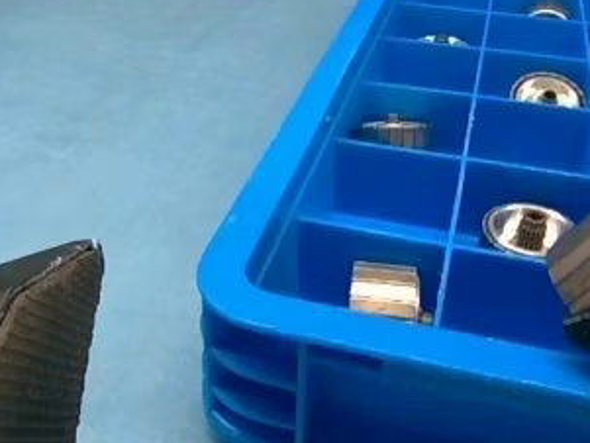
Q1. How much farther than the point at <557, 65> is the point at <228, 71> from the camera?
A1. About 106mm

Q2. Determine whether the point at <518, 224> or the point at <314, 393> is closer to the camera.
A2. The point at <314, 393>

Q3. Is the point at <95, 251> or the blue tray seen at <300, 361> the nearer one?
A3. The point at <95, 251>

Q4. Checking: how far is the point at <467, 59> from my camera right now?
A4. About 392mm

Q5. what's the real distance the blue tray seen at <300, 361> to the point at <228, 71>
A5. About 313mm

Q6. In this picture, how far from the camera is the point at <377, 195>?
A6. About 321mm

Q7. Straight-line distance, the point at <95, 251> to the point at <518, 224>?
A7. About 216mm

